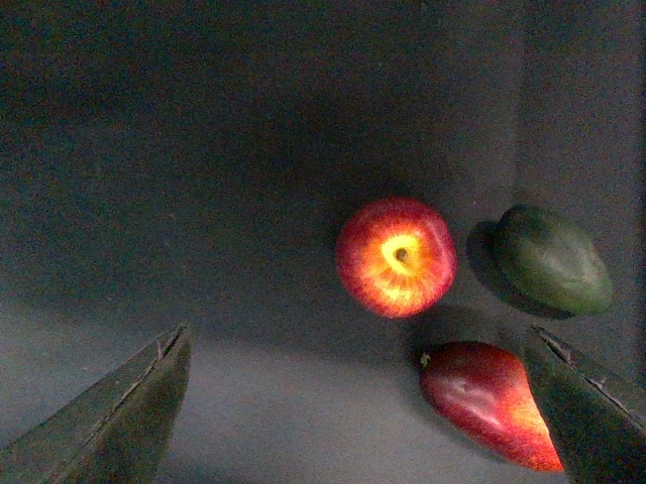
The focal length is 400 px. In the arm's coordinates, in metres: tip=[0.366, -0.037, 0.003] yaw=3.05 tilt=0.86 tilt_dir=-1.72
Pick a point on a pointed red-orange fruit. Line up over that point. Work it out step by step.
Pointed red-orange fruit: pixel (485, 402)
Spot straight below the gripper: (311, 370)
Offset right in the picture ≈ 0.105 m
Offset up in the picture ≈ -0.020 m
Picture right, in the arm's axes = (cos(yaw), sin(yaw)) = (cos(3.05), sin(3.05)) = (-0.996, 0.091)
Picture up, in the arm's axes = (-sin(yaw), cos(yaw)) = (-0.091, -0.996)
Move = offset right × picture right + offset up × picture up = 0.105 × (-0.996, 0.091) + (-0.020) × (-0.091, -0.996) = (-0.103, 0.029) m
New position = tip + move = (0.366, -0.037) + (-0.103, 0.029) = (0.263, -0.008) m
Distance to move = √((-0.103)² + 0.029²) = 0.107 m
Lined up to begin with (within 0.02 m)? 0.107 ≥ 0.02, so no
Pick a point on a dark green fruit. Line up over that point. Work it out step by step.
Dark green fruit: pixel (552, 258)
Spot straight below the gripper: (311, 370)
Offset right in the picture ≈ 0.163 m
Offset up in the picture ≈ 0.074 m
Picture right, in the arm's axes = (cos(yaw), sin(yaw)) = (cos(3.05), sin(3.05)) = (-0.996, 0.091)
Picture up, in the arm's axes = (-sin(yaw), cos(yaw)) = (-0.091, -0.996)
Move = offset right × picture right + offset up × picture up = 0.163 × (-0.996, 0.091) + 0.074 × (-0.091, -0.996) = (-0.169, -0.059) m
New position = tip + move = (0.366, -0.037) + (-0.169, -0.059) = (0.197, -0.096) m
Distance to move = √((-0.169)² + (-0.059)²) = 0.179 m
Lined up to begin with (within 0.02 m)? 0.179 ≥ 0.02, so no
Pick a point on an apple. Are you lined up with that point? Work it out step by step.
Apple: pixel (396, 257)
Spot straight below the gripper: (311, 370)
Offset right in the picture ≈ 0.049 m
Offset up in the picture ≈ 0.067 m
Picture right, in the arm's axes = (cos(yaw), sin(yaw)) = (cos(3.05), sin(3.05)) = (-0.996, 0.091)
Picture up, in the arm's axes = (-sin(yaw), cos(yaw)) = (-0.091, -0.996)
Move = offset right × picture right + offset up × picture up = 0.049 × (-0.996, 0.091) + 0.067 × (-0.091, -0.996) = (-0.055, -0.062) m
New position = tip + move = (0.366, -0.037) + (-0.055, -0.062) = (0.311, -0.099) m
Distance to move = √((-0.055)² + (-0.062)²) = 0.083 m
Lined up (within 0.02 m)? 0.083 ≥ 0.02, so no
